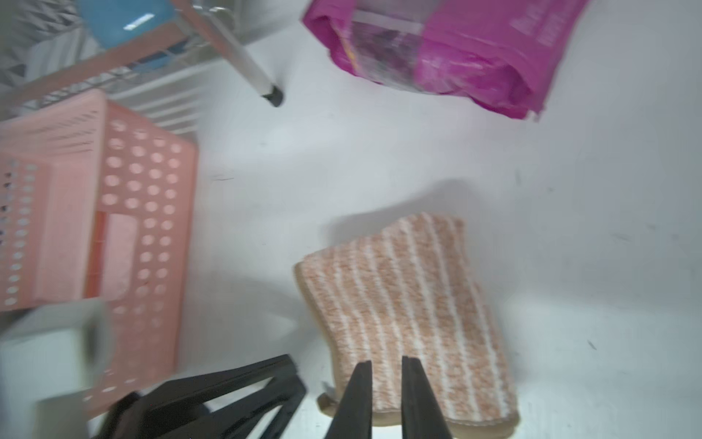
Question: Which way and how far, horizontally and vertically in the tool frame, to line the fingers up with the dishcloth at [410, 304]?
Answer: 0.024 m to the right and 0.021 m down

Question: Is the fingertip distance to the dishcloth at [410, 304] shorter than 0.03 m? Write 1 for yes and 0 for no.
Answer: 0

